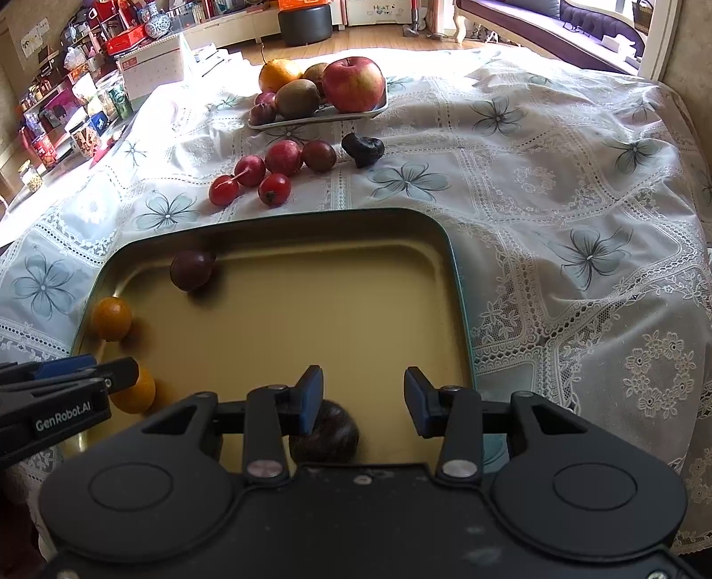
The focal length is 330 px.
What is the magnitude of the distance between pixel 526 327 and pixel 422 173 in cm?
18.9

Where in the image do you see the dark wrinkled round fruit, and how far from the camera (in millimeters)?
[329, 431], 161 millimeters

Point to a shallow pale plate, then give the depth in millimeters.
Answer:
(311, 119), 372 millimeters

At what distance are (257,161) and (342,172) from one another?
0.321 ft

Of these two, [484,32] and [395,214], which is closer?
[395,214]

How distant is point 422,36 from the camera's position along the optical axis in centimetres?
191.9

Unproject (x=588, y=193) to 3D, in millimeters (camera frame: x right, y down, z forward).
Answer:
(221, -98, 263)

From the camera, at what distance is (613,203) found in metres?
0.237

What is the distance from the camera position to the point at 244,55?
6.317ft

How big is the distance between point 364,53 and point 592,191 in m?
0.539

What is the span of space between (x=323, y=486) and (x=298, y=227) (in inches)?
8.78

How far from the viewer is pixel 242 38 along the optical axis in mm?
2054

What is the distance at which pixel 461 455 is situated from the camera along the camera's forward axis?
60 millimetres

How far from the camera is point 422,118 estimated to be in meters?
0.367

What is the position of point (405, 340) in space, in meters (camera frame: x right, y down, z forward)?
(0.027, 0.032, 0.218)

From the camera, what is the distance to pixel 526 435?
0.064 metres

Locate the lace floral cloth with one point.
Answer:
(556, 186)

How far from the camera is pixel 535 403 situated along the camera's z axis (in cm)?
7.9

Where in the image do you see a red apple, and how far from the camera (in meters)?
(353, 83), 0.329 meters

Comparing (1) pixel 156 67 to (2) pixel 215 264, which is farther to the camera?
(1) pixel 156 67

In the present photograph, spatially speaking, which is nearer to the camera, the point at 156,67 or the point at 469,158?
the point at 469,158
